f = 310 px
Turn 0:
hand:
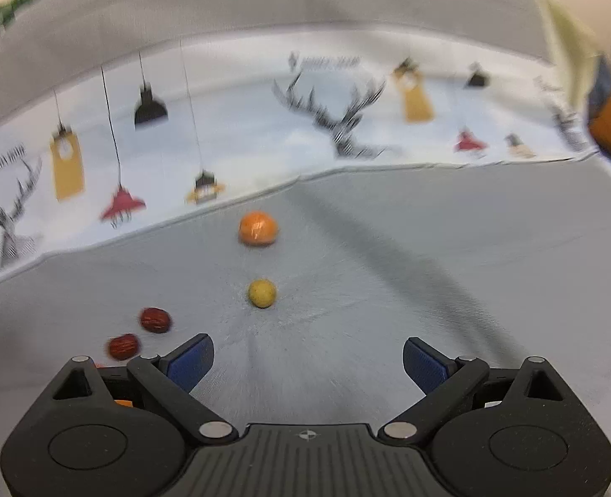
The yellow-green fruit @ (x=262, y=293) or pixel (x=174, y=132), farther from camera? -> pixel (x=174, y=132)
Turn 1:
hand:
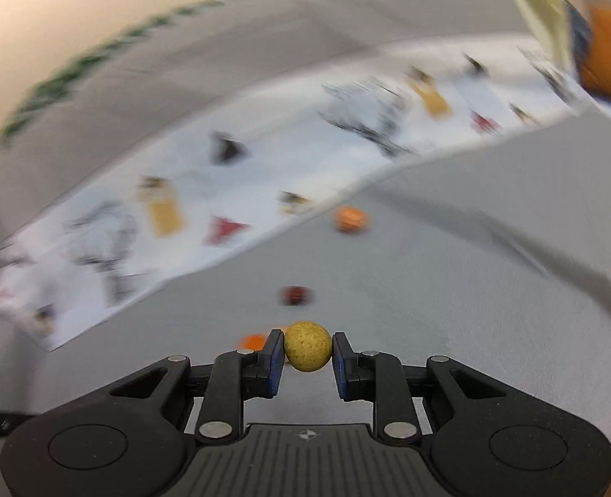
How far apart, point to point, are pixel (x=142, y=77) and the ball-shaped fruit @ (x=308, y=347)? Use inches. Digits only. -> 25.2
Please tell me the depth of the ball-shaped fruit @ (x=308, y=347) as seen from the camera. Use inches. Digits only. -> 4.8
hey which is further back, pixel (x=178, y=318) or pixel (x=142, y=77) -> pixel (x=142, y=77)
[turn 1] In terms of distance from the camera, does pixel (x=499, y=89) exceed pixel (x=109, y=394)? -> yep
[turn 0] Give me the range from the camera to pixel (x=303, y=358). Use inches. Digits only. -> 9.4
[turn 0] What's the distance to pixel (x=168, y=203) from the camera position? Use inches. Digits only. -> 16.5
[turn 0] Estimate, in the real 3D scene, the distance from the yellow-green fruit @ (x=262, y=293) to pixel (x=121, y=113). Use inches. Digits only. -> 15.1
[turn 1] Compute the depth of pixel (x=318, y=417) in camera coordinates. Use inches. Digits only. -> 9.9
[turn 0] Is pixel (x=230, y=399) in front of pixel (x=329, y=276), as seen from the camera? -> yep
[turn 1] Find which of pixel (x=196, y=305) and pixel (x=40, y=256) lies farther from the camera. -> pixel (x=40, y=256)
